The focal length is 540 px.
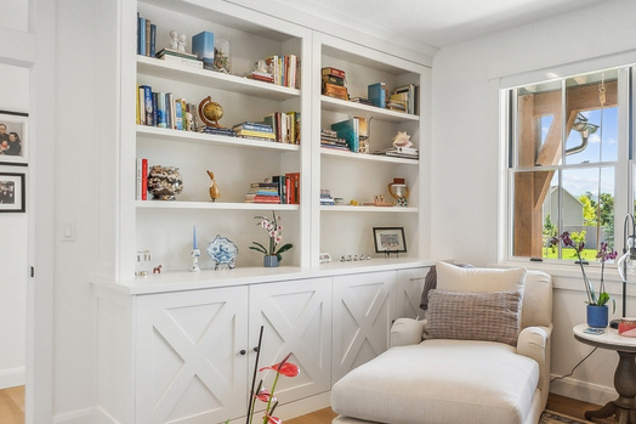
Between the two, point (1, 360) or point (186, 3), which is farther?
point (1, 360)

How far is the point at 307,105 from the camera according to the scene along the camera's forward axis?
3.55m

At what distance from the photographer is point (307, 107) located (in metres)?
3.55

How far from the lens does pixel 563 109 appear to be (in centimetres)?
347

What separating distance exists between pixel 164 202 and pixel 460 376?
181 centimetres

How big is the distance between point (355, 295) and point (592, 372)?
1.60 meters

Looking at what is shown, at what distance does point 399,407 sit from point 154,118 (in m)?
1.98

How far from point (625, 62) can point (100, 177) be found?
311 cm

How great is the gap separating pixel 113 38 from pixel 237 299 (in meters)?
1.47

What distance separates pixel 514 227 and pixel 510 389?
188cm

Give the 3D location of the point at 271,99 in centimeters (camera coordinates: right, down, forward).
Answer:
(-28, -75, 371)

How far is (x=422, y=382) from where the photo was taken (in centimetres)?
224

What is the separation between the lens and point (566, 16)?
3358 millimetres

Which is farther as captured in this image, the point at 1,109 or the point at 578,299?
the point at 1,109

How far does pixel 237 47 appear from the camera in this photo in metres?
3.64

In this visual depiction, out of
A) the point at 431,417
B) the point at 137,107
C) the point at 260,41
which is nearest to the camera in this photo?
the point at 431,417

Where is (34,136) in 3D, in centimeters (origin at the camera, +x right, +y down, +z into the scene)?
(-141, -38, 307)

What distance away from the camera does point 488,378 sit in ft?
7.25

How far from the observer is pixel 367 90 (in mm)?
4335

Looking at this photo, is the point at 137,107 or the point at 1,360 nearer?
the point at 137,107

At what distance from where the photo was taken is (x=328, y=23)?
3.65m

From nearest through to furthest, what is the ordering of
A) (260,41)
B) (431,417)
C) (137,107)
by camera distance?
(431,417) → (137,107) → (260,41)

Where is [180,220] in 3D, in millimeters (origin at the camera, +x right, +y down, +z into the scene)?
(-790, 53, 3436)
